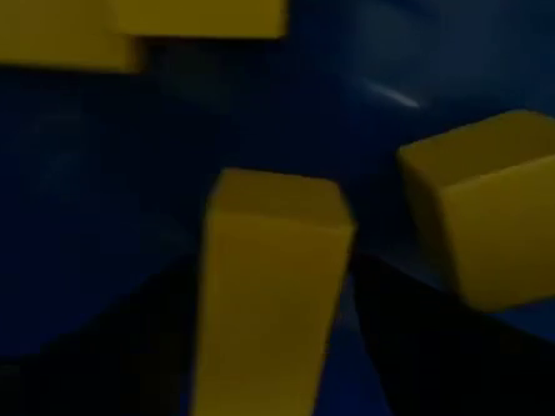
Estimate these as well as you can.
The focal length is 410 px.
The lateral offset of the yellow block @ (510, 178) from the gripper fingertips is 3.9 cm right.
As shown by the wrist cam, the gripper reaches the yellow block @ (510, 178) in aim by moving up.
